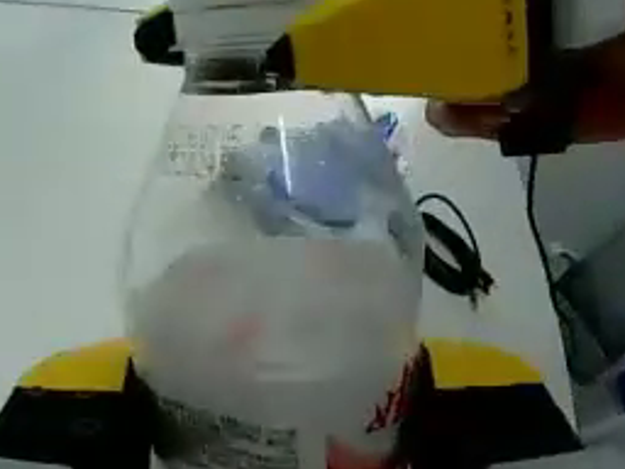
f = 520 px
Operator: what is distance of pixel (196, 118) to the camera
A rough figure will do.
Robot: 8 cm
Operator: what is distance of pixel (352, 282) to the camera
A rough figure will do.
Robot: 8 cm
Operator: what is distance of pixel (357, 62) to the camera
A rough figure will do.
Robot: 7 cm
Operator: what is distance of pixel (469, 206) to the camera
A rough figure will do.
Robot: 73 cm
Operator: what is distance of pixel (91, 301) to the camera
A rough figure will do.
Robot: 20 cm
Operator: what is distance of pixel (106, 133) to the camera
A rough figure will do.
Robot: 27 cm
